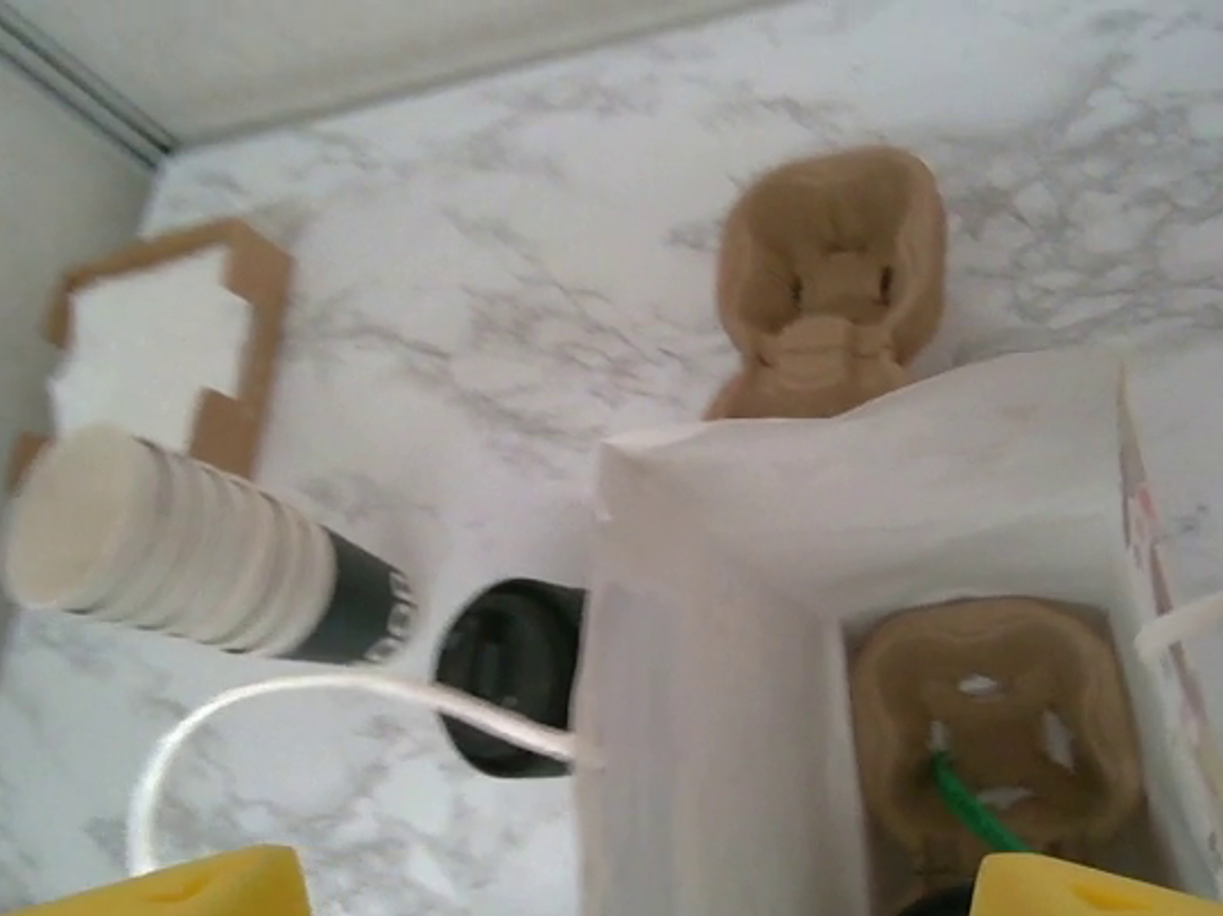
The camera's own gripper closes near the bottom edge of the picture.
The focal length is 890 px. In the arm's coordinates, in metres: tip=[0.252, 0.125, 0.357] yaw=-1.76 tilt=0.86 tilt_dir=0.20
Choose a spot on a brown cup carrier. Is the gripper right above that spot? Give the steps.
Brown cup carrier: at (833, 247)
Spot straight below the gripper: (949, 881)
Offset right in the picture ≈ -0.024 m
Offset up in the picture ≈ 0.309 m
Picture right, in the arm's axes = (cos(yaw), sin(yaw)) = (cos(-1.76), sin(-1.76)) = (-0.188, -0.982)
Picture up, in the arm's axes = (-sin(yaw), cos(yaw)) = (0.982, -0.188)
Move = offset right × picture right + offset up × picture up = -0.024 × (-0.188, -0.982) + 0.309 × (0.982, -0.188) = (0.308, -0.035) m
Goal = tip + move = (0.252, 0.125) + (0.308, -0.035) = (0.560, 0.090) m
Length of the move = √(0.308² + (-0.035)²) = 0.310 m
Lined up (within 0.02 m)? 0.310 ≥ 0.02, so no
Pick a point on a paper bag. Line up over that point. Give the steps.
Paper bag: at (758, 543)
Spot straight below the gripper: (949, 881)
Offset right in the picture ≈ -0.032 m
Offset up in the picture ≈ 0.099 m
Picture right, in the arm's axes = (cos(yaw), sin(yaw)) = (cos(-1.76), sin(-1.76)) = (-0.188, -0.982)
Picture up, in the arm's axes = (-sin(yaw), cos(yaw)) = (0.982, -0.188)
Move = offset right × picture right + offset up × picture up = -0.032 × (-0.188, -0.982) + 0.099 × (0.982, -0.188) = (0.103, 0.013) m
Goal = tip + move = (0.252, 0.125) + (0.103, 0.013) = (0.355, 0.138) m
Length of the move = √(0.103² + 0.013²) = 0.104 m
Lined up to begin with (within 0.02 m)? 0.104 ≥ 0.02, so no
